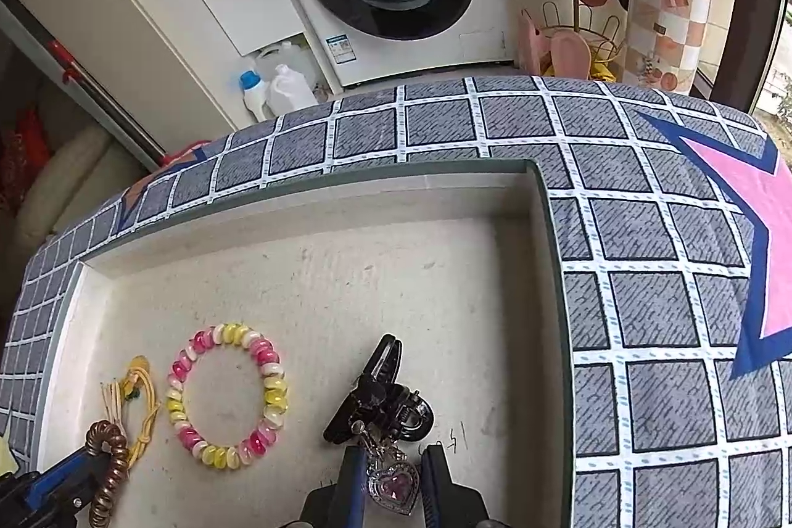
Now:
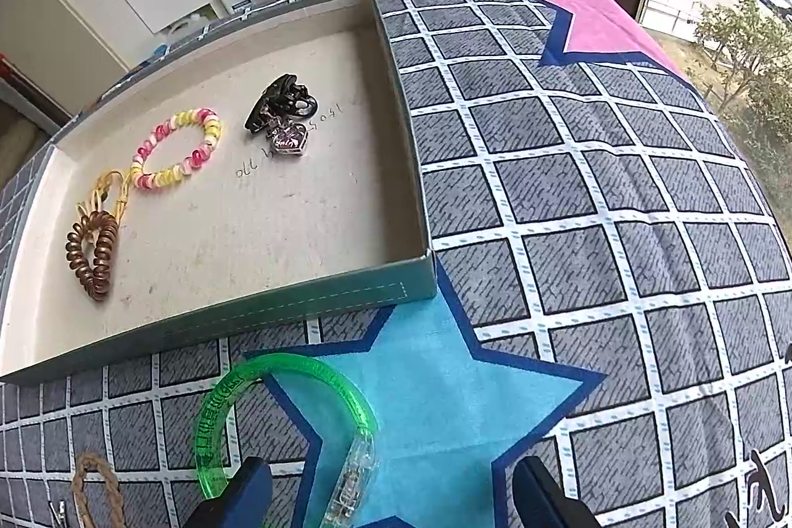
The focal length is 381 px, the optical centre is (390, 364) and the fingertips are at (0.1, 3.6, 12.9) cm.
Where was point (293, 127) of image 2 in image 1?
[398, 466]
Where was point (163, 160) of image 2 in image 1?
[208, 400]
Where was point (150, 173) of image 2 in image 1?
[196, 431]
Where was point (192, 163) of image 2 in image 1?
[250, 450]
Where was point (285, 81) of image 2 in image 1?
[386, 354]
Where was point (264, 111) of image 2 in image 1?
[355, 425]
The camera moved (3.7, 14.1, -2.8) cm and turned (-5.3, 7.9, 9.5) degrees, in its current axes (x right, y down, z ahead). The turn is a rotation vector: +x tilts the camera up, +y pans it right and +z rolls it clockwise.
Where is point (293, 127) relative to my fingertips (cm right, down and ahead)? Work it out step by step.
Same point in image 1: (398, 466)
Lens distortion: too large to triangulate
Depth by eye ≈ 15.9 cm
Right of the camera ≈ -4.8 cm
Down from the camera ≈ -11.8 cm
From the fingertips = (right, down, depth) − fingertips = (-4.8, -11.8, 15.9) − (0.1, 3.6, 12.9) = (-4.9, -15.4, 3.0) cm
Between the fingers? no
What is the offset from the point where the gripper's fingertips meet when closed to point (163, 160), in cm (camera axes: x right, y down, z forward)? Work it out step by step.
Same point in image 1: (208, 400)
Lens distortion: too large to triangulate
Depth by eye ≈ 18.1 cm
Right of the camera ≈ -14.2 cm
Down from the camera ≈ -12.8 cm
From the fingertips = (right, down, depth) − fingertips = (-14.2, -12.8, 18.1) − (0.1, 3.6, 12.9) = (-14.3, -16.4, 5.2) cm
Between the fingers? no
